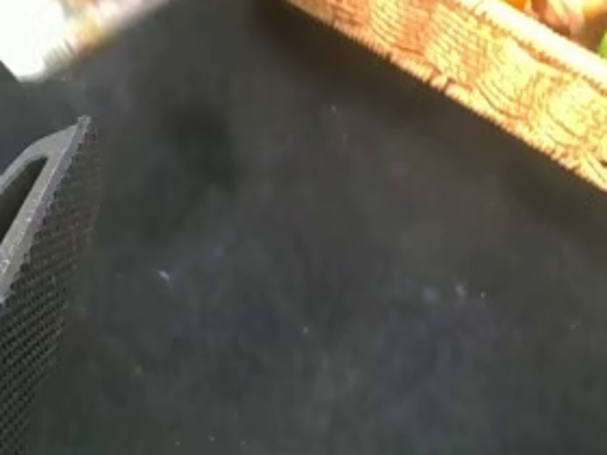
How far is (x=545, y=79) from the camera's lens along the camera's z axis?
0.916 ft

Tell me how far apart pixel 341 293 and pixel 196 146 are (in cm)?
9.2

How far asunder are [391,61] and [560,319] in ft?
0.46

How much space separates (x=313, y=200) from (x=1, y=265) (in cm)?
22.0

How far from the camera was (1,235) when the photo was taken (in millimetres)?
102

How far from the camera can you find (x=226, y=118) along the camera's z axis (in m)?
0.32

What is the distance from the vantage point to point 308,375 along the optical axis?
0.28 metres

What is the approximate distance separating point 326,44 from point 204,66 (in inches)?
2.33

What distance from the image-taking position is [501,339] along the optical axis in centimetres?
29.2

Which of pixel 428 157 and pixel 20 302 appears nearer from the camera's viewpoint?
pixel 20 302

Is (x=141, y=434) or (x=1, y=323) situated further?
(x=141, y=434)

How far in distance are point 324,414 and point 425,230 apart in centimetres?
8.9

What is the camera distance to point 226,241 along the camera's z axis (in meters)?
0.30

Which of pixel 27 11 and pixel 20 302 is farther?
pixel 27 11

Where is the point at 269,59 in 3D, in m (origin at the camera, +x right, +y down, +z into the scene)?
(-0.016, -0.080, 0.331)

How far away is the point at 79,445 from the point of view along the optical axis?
270 mm

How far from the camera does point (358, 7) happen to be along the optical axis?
1.042ft

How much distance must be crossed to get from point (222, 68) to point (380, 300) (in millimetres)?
131

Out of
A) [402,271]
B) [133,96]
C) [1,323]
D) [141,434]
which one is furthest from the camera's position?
[133,96]

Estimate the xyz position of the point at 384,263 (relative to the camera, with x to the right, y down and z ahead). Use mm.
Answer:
(35, 15, 300)

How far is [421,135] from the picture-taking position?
322mm

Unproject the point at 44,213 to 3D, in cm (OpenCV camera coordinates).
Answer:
(-3.8, -0.2, 10.3)

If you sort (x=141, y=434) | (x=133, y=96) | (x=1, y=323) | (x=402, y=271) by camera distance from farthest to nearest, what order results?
(x=133, y=96)
(x=402, y=271)
(x=141, y=434)
(x=1, y=323)
